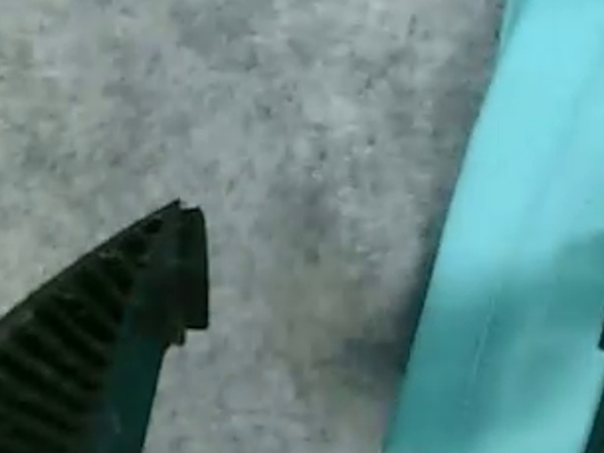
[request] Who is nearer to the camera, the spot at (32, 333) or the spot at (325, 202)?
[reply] The spot at (32, 333)
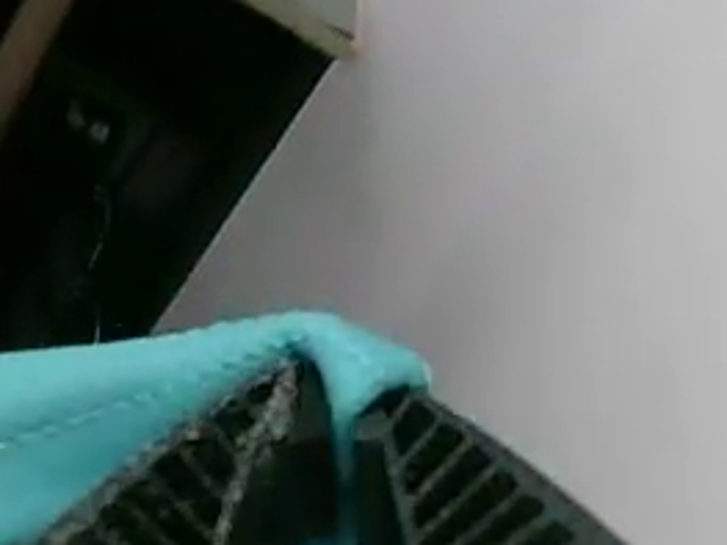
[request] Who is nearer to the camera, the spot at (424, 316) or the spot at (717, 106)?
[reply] The spot at (717, 106)
